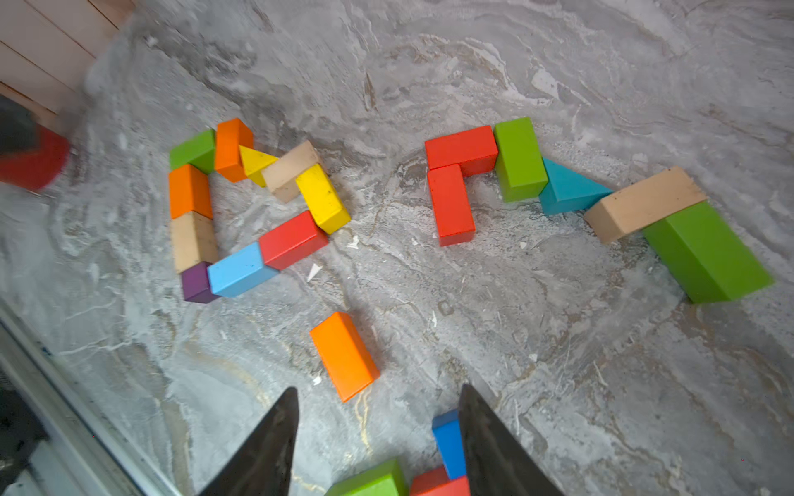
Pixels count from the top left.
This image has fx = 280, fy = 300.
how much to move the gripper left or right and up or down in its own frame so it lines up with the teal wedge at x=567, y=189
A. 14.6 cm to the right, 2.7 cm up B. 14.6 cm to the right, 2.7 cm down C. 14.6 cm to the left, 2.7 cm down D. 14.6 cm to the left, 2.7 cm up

A. 14.6 cm to the right, 2.7 cm up

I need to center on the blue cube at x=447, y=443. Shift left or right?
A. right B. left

A. right

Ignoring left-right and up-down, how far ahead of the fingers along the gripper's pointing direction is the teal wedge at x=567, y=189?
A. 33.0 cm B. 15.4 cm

B. 15.4 cm

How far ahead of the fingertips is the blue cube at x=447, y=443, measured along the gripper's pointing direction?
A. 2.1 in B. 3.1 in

A. 2.1 in

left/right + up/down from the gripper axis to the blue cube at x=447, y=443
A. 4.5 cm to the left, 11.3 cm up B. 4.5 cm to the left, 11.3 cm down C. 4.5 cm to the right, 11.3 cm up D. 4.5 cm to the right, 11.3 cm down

D. 4.5 cm to the right, 11.3 cm down

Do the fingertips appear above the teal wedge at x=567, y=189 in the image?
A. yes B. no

B. no

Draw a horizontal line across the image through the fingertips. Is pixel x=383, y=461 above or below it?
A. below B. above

A. below

